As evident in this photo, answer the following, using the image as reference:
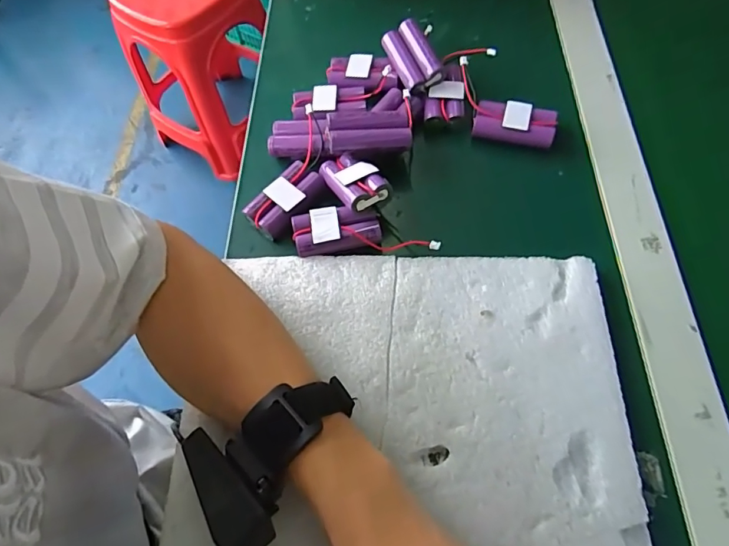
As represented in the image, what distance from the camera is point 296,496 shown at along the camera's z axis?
272 mm

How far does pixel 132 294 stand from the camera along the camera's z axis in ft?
0.882

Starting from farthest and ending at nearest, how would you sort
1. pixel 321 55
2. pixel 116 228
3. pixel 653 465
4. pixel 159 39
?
pixel 159 39 → pixel 321 55 → pixel 653 465 → pixel 116 228

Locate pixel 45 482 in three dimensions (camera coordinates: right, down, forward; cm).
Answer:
(-15.9, 10.5, 22.6)

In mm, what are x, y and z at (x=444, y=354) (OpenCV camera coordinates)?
(53, 55, 315)

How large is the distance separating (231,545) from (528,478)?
0.565ft

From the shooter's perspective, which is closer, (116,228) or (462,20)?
(116,228)

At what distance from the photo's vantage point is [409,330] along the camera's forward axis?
32.4cm

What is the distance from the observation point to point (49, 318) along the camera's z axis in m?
0.226

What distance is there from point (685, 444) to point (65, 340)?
367 mm

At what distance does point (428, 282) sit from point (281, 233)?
4.85 inches

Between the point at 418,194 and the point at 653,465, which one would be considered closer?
the point at 653,465

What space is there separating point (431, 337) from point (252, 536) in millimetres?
161

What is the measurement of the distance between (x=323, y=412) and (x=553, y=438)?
0.468ft

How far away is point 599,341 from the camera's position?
314mm

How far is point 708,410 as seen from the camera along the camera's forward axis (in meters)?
0.302

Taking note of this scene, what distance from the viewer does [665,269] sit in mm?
348

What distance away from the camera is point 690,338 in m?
0.323

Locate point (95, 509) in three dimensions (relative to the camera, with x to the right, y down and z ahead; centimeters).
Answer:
(-15.5, 13.6, 26.3)

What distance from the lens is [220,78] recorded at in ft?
4.945

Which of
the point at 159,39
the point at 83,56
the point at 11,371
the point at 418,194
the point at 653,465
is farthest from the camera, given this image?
the point at 83,56

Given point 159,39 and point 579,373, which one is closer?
point 579,373

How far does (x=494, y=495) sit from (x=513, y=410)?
5.1 cm
